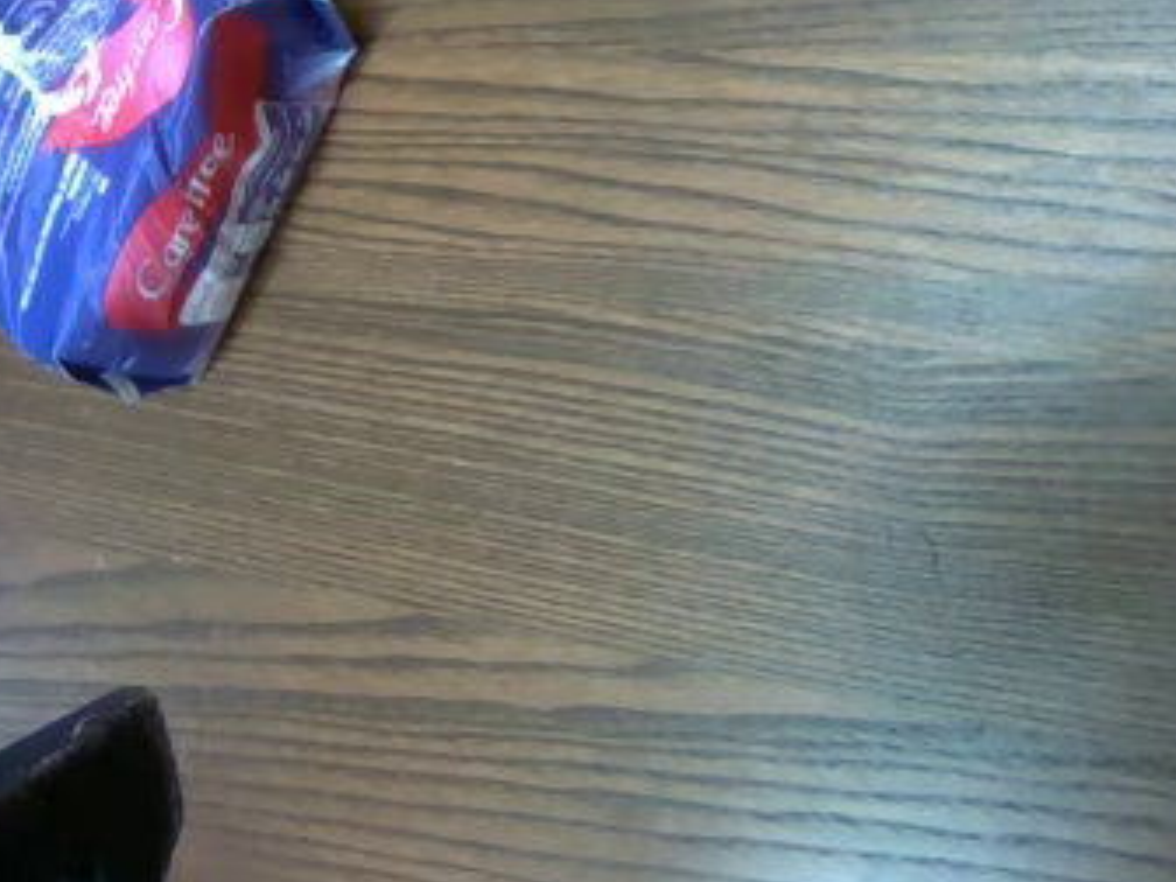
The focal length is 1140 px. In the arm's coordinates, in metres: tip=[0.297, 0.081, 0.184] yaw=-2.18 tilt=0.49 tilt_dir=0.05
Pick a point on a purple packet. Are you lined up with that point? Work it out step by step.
Purple packet: pixel (110, 57)
Going straight down, the gripper lands at: (967, 444)
Error right in the image ≈ -0.209 m
Error up in the image ≈ 0.097 m
Image right, in the arm's axes = (cos(yaw), sin(yaw)) = (cos(-2.18), sin(-2.18)) = (-0.572, -0.820)
Image up, in the arm's axes = (-sin(yaw), cos(yaw)) = (0.820, -0.572)
Move = error right × image right + error up × image up = -0.209 × (-0.572, -0.820) + 0.097 × (0.820, -0.572) = (0.199, 0.116) m
Goal = tip + move = (0.297, 0.081) + (0.199, 0.116) = (0.496, 0.197) m
Distance to move = √(0.199² + 0.116²) = 0.230 m
Lined up (within 0.02 m)? 0.230 ≥ 0.02, so no
